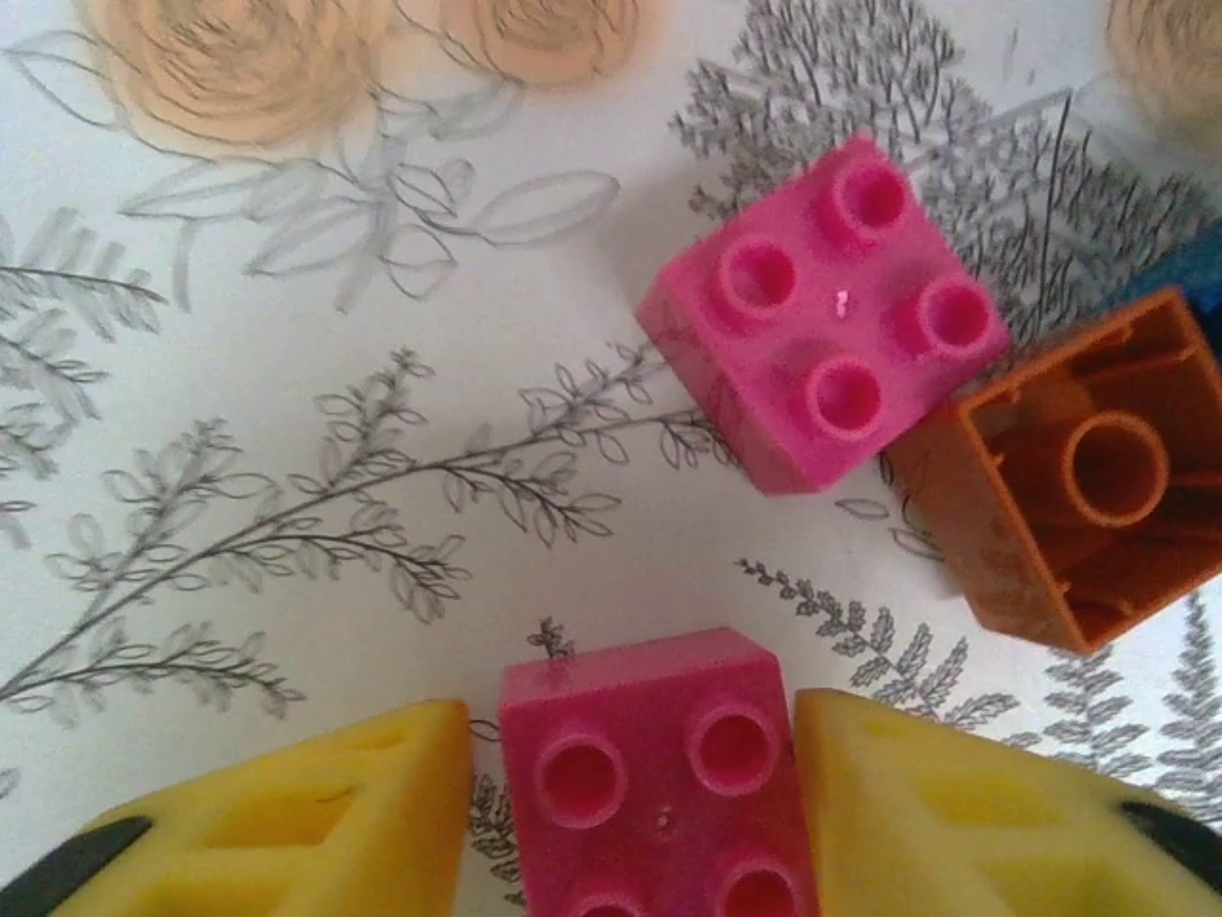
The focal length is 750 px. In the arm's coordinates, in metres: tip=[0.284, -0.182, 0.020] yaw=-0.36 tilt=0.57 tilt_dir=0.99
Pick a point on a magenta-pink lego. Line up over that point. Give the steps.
Magenta-pink lego: pixel (659, 784)
Going straight down, the gripper lands at: (631, 732)
Gap right in the picture ≈ 0.001 m
Gap up in the picture ≈ -0.002 m
Picture right, in the arm's axes = (cos(yaw), sin(yaw)) = (cos(-0.36), sin(-0.36)) = (0.936, -0.352)
Picture up, in the arm's axes = (-sin(yaw), cos(yaw)) = (0.352, 0.936)
Move = gap right × picture right + gap up × picture up = 0.001 × (0.936, -0.352) + (-0.002) × (0.352, 0.936) = (0.000, -0.002) m
Target = tip + move = (0.284, -0.182) + (0.000, -0.002) = (0.284, -0.184) m
Length of the move = √(0.000² + (-0.002)²) = 0.002 m
Lined up already (within 0.02 m)? 0.002 < 0.02, so yes
